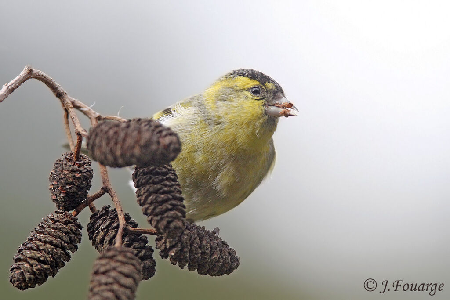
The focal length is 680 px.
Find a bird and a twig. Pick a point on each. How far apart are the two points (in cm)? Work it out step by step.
Bird: pixel (226, 139), depth ≈ 21.7 cm
Twig: pixel (115, 203), depth ≈ 15.4 cm
Gap in the image plane ≈ 3.0 cm
Depth gap = 21.7 − 15.4 = 6.3 cm
Total distance = √(gap in the image plane² + depth gap²) = √(3.0² + 6.3²) = 7.0 cm
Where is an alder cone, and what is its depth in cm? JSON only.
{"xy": [132, 143], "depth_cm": 14.4}
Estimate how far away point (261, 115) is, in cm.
21.8
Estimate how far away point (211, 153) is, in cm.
21.6
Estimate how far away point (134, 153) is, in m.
0.143
